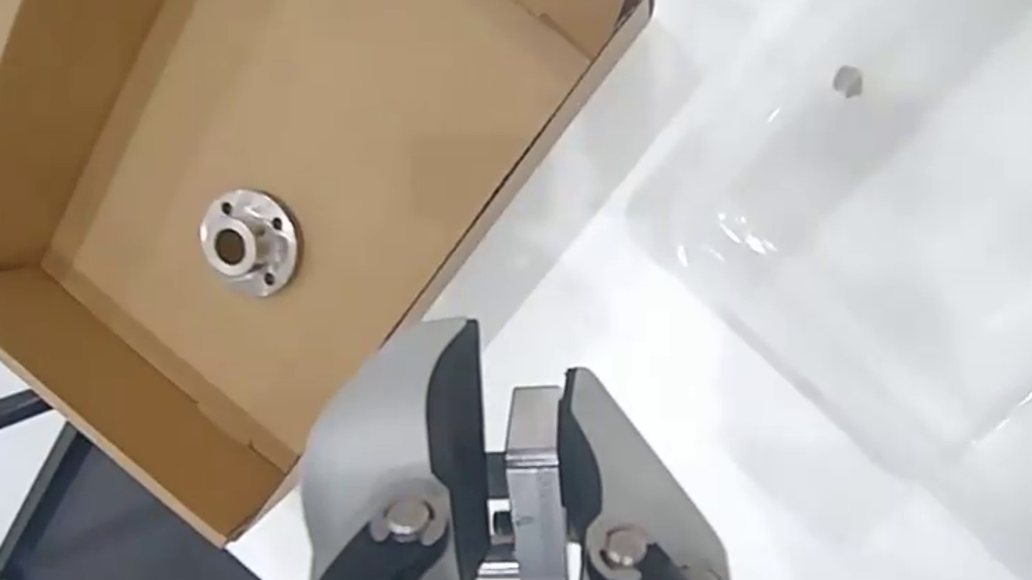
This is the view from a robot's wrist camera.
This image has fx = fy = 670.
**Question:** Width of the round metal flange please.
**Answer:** Approximately 59 mm

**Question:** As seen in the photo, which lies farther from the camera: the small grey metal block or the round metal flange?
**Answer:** The round metal flange

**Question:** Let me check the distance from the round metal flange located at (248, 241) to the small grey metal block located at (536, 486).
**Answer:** Approximately 278 mm

